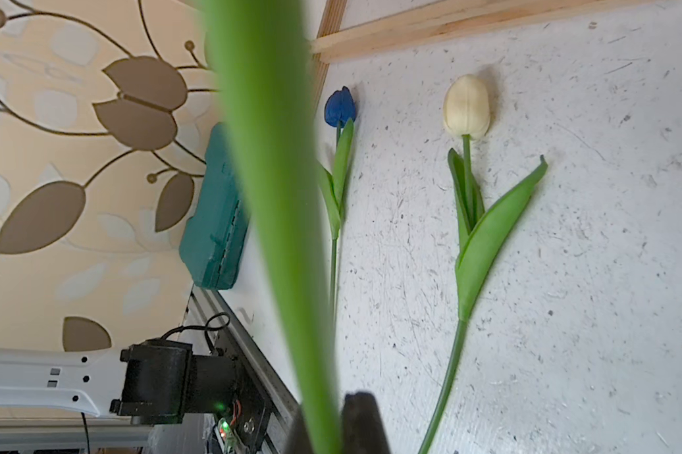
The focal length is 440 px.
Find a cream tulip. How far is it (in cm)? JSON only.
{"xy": [469, 95], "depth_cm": 31.8}
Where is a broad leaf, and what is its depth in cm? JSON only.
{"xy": [491, 231], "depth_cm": 29.1}
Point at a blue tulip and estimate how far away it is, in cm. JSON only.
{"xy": [341, 111], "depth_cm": 48.5}
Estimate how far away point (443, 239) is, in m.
0.34
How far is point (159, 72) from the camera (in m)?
0.77
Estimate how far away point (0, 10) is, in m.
0.66
